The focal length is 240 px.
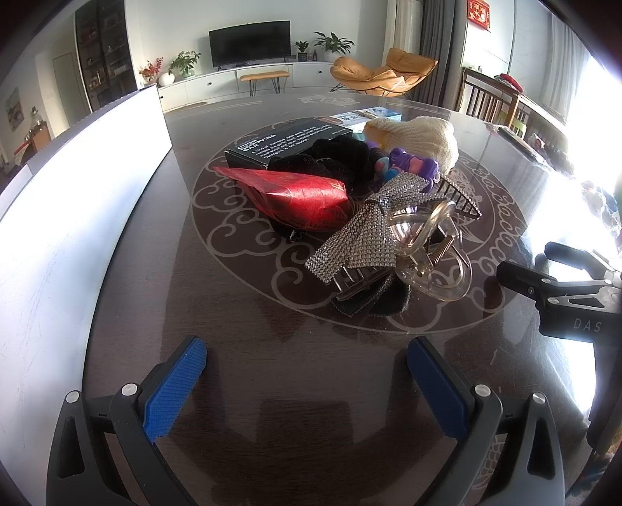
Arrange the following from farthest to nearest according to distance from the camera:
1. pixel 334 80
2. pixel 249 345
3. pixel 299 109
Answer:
pixel 334 80, pixel 299 109, pixel 249 345

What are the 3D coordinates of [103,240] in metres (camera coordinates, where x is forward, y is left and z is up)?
(0.145, 0.166, 0.025)

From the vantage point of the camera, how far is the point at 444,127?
0.172m

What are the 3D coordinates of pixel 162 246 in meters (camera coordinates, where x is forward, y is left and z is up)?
(0.172, 0.117, 0.020)

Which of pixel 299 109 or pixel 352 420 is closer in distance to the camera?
pixel 352 420

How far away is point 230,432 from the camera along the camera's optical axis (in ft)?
0.317

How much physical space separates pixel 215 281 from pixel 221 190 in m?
0.101

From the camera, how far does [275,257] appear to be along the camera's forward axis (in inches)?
6.28

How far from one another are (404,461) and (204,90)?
3.006 meters

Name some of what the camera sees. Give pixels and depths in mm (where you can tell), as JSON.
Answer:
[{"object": "black box", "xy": [284, 140], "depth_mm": 190}, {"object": "purple toy", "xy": [412, 164], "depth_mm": 150}, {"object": "white board", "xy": [70, 202]}, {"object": "rhinestone bow clip", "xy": [366, 234]}, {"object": "red packet", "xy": [296, 195]}, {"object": "dark patterned table", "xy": [241, 311], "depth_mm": 137}]

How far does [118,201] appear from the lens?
0.164 m

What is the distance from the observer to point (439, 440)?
0.090 metres

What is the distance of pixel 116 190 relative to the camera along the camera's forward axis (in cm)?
15.8

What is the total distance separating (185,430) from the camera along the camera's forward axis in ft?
0.310

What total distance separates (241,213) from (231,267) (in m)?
0.053

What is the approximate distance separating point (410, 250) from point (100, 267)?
21.4 centimetres

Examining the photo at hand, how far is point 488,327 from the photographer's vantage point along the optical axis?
0.412 feet

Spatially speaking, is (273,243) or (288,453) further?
(273,243)
